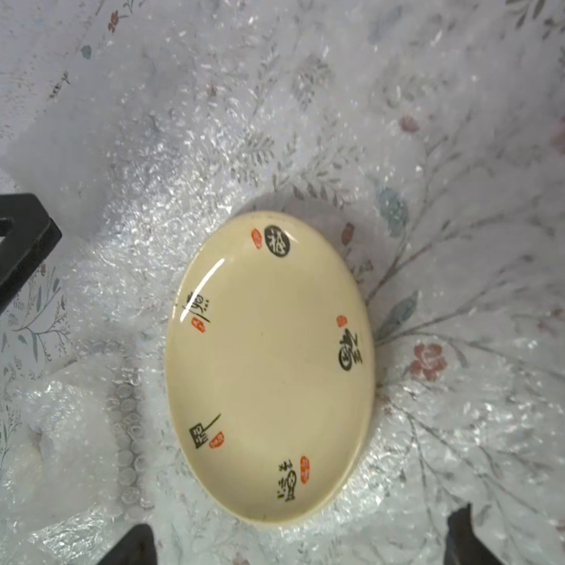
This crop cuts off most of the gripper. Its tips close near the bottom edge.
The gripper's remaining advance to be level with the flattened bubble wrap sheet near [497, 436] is 51 mm.
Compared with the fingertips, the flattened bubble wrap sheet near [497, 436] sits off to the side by 73 mm to the right.
